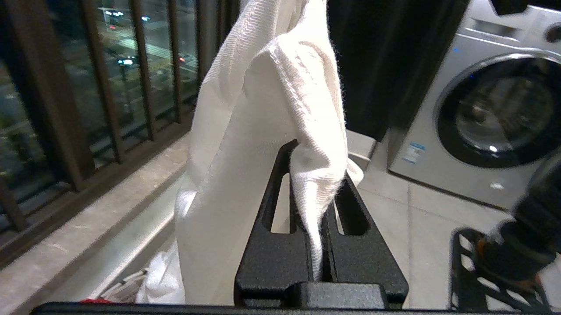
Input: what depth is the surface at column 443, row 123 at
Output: 123.1 cm
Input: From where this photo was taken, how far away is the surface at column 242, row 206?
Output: 15.5 cm
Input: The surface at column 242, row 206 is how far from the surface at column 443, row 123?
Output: 131.1 cm
